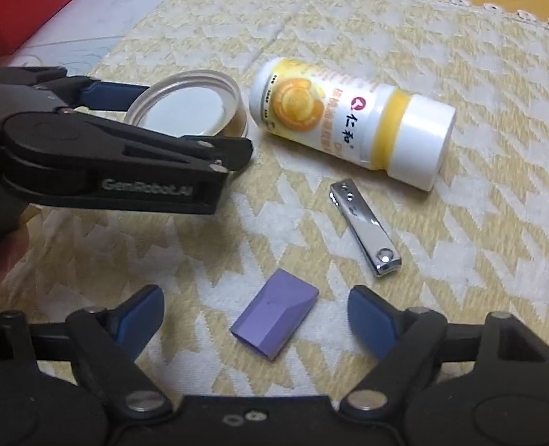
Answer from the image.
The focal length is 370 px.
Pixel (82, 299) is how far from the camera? 18.7 centimetres or so.
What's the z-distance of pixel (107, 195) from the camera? 12.2 centimetres.
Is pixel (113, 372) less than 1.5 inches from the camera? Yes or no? no
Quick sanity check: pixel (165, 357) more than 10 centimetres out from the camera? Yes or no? yes
